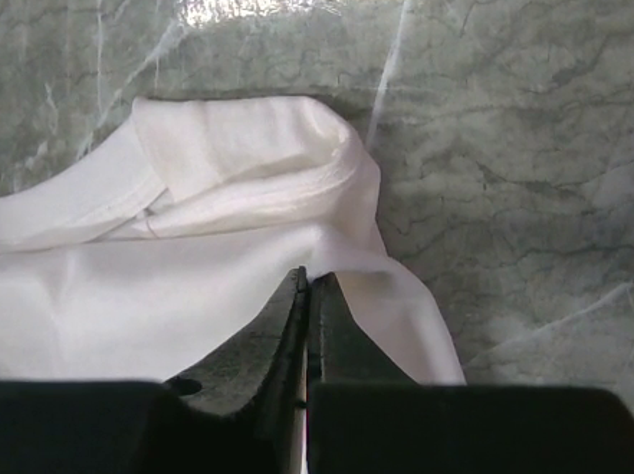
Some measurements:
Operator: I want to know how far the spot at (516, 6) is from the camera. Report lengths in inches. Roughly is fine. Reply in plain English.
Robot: Looking through the camera, the spot at (516, 6) is about 6 inches away.
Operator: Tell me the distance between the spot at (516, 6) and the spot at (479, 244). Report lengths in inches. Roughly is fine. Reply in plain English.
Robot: As the crow flies, the spot at (516, 6) to the spot at (479, 244) is 3 inches.
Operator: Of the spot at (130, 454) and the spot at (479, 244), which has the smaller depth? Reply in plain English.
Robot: Of the spot at (130, 454) and the spot at (479, 244), the camera is closer to the spot at (130, 454).
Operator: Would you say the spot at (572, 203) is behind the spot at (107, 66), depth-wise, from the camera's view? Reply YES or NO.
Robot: NO.
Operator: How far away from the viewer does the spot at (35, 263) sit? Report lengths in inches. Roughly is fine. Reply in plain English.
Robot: From the lens, the spot at (35, 263) is about 9 inches away.
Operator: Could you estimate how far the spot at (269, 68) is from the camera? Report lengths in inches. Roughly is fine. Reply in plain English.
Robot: The spot at (269, 68) has a depth from the camera of 7 inches.
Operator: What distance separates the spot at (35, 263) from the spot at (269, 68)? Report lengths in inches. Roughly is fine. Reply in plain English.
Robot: Taking depth into account, the spot at (35, 263) and the spot at (269, 68) are 5 inches apart.
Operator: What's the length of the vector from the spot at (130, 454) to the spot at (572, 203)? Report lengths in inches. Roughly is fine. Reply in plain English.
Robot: The distance separating the spot at (130, 454) and the spot at (572, 203) is roughly 6 inches.
